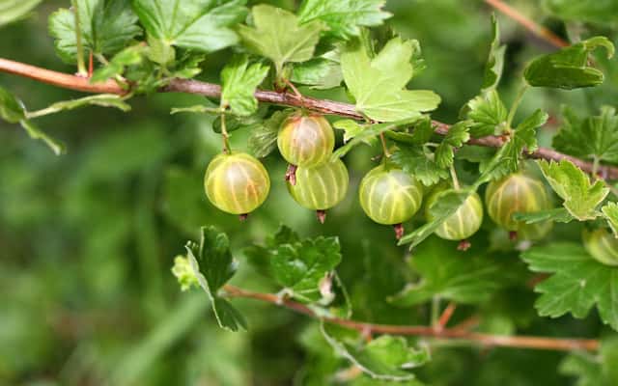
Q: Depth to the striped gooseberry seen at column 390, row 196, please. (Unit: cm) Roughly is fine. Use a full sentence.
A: Looking through the camera, the striped gooseberry seen at column 390, row 196 is about 25 cm away.
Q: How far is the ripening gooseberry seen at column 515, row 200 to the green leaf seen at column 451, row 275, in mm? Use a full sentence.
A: Between the ripening gooseberry seen at column 515, row 200 and the green leaf seen at column 451, row 275, the distance is 56 mm.
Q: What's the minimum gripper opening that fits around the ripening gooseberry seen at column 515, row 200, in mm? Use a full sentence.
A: The estimated width of the ripening gooseberry seen at column 515, row 200 is 17 mm.
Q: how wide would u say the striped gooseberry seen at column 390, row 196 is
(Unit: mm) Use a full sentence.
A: The real-world width of the striped gooseberry seen at column 390, row 196 is close to 16 mm.
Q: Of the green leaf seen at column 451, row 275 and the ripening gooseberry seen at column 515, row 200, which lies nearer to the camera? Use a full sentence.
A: When the green leaf seen at column 451, row 275 and the ripening gooseberry seen at column 515, row 200 are compared by distance to the camera, the closer is the ripening gooseberry.
